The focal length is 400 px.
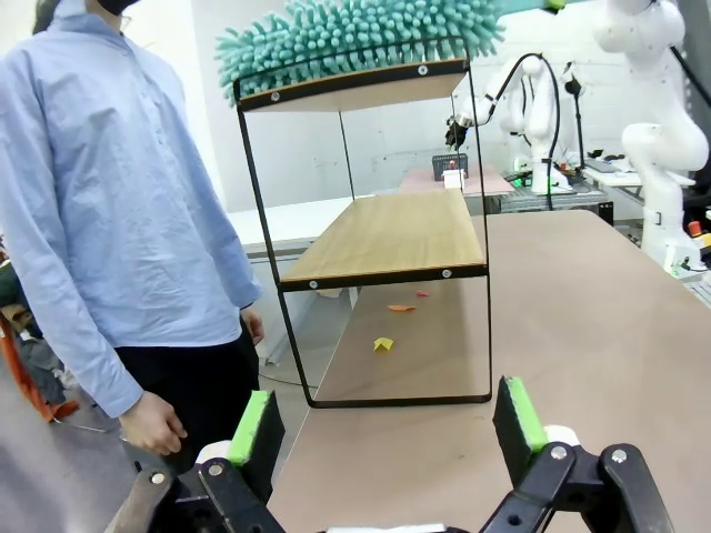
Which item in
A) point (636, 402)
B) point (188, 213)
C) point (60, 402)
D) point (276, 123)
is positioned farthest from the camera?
point (276, 123)

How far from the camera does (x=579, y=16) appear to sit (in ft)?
8.606

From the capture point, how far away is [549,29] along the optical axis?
2736 millimetres

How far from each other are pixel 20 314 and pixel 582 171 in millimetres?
3173

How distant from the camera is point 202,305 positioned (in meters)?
0.595

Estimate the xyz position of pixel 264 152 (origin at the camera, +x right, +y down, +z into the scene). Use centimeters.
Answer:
(-63.6, -86.0, 241.8)

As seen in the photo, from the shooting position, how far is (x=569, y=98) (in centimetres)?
238.8

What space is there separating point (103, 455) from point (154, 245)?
1529 millimetres

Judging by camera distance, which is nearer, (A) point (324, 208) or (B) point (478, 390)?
(B) point (478, 390)

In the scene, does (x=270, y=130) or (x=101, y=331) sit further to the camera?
(x=270, y=130)

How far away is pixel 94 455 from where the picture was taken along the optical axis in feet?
4.727

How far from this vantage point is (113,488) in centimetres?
126.7

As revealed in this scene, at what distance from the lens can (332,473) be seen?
1.150 feet

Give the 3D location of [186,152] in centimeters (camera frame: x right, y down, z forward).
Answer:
(-29.8, -22.4, 60.0)

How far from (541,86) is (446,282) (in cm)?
151.5

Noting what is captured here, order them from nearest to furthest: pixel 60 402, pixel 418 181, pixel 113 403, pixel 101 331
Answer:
1. pixel 113 403
2. pixel 101 331
3. pixel 60 402
4. pixel 418 181

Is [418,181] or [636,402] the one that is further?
[418,181]

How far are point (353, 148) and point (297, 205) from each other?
6.547 ft

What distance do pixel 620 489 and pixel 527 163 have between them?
8.768 ft

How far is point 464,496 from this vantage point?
30.0cm

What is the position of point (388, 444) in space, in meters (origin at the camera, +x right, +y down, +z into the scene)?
(0.024, 0.157, 0.375)

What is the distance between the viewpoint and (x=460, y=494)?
30.3cm

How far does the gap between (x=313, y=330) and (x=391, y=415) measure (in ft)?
6.480
